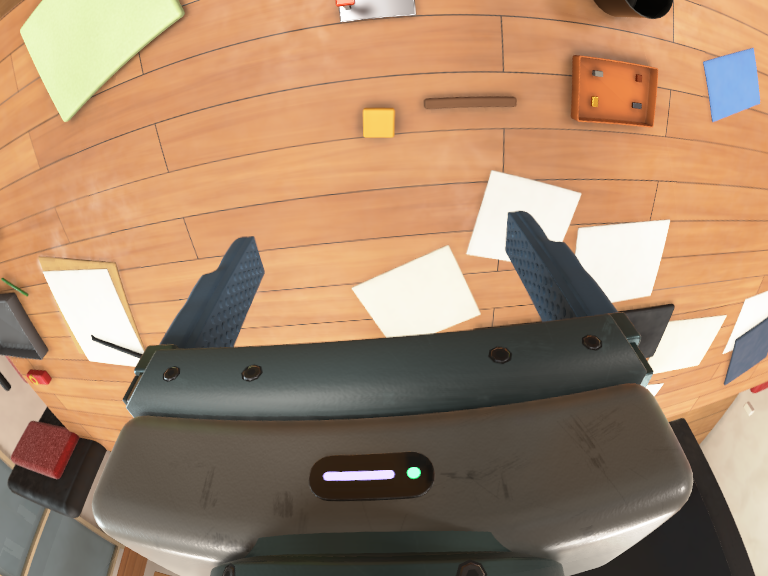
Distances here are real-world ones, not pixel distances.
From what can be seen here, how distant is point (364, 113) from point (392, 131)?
55 mm

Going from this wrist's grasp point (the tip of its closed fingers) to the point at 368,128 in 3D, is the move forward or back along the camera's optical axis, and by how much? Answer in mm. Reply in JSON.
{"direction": "forward", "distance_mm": 417}

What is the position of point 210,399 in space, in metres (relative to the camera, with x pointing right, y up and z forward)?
(-0.035, -0.022, 0.068)

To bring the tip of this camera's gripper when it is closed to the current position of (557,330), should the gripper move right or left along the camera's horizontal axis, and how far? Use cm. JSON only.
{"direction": "right", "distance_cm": 3.8}

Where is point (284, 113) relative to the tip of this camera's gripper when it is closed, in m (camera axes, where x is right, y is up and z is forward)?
(-0.168, 0.276, 0.415)

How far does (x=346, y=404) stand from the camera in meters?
0.065

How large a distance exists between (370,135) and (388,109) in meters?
0.053

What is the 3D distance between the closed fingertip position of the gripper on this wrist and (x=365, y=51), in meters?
0.508

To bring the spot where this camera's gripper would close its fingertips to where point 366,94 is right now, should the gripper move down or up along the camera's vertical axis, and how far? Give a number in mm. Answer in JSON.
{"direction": "up", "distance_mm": 298}

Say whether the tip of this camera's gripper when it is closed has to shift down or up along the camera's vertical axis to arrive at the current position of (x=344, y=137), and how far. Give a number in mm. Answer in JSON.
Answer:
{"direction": "up", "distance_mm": 237}

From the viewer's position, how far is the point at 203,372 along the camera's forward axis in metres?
0.074

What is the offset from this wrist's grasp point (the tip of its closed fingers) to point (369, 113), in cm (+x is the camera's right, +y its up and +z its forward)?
(-2.2, 26.2, 40.2)

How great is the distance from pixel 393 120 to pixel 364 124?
0.048 m

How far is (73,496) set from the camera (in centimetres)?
101.9

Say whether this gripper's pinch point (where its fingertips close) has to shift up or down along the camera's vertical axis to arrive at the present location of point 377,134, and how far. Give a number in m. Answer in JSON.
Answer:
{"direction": "up", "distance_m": 0.233}

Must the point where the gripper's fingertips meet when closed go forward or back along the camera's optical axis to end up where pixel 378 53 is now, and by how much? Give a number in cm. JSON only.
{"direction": "forward", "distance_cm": 36.1}

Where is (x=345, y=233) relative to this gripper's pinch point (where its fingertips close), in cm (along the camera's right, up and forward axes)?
(-7.3, 8.4, 55.1)

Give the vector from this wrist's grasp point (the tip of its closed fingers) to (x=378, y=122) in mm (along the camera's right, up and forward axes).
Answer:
(-8, 250, 411)

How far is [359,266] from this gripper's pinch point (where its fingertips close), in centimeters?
59.7

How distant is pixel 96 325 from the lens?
0.838 m
